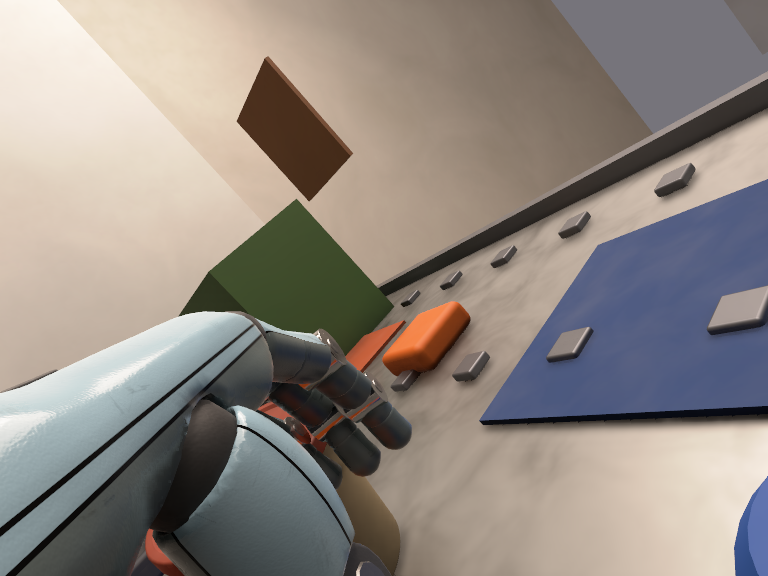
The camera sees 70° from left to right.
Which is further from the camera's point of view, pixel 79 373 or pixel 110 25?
pixel 110 25

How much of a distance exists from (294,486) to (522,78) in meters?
2.626

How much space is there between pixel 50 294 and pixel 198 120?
0.869 m

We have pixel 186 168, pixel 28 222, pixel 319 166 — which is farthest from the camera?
pixel 186 168

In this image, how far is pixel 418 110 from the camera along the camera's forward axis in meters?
2.138

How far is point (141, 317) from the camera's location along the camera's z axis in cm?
109.7

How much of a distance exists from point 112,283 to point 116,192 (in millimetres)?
193

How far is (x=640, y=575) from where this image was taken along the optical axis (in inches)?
7.20

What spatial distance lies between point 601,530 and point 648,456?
36 mm

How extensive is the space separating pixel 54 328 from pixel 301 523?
43.24 inches

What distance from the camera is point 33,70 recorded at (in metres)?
1.115

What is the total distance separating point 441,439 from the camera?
36.7cm

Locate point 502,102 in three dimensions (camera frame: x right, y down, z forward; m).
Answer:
(0.507, -0.794, 2.364)

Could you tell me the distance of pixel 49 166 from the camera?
1086 mm

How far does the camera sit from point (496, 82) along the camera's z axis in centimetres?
237.7

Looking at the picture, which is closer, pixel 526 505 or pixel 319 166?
pixel 526 505

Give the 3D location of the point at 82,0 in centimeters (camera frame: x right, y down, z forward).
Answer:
(-89.7, -85.5, 164.2)

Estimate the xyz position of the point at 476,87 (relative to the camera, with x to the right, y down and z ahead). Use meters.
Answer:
(0.388, -0.840, 2.314)

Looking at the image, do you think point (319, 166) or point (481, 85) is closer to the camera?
point (319, 166)

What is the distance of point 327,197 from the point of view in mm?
1862

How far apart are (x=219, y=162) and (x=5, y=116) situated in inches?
26.96

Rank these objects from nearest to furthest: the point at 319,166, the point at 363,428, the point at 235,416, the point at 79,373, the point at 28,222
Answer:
1. the point at 79,373
2. the point at 235,416
3. the point at 363,428
4. the point at 319,166
5. the point at 28,222

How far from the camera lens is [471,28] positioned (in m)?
2.386
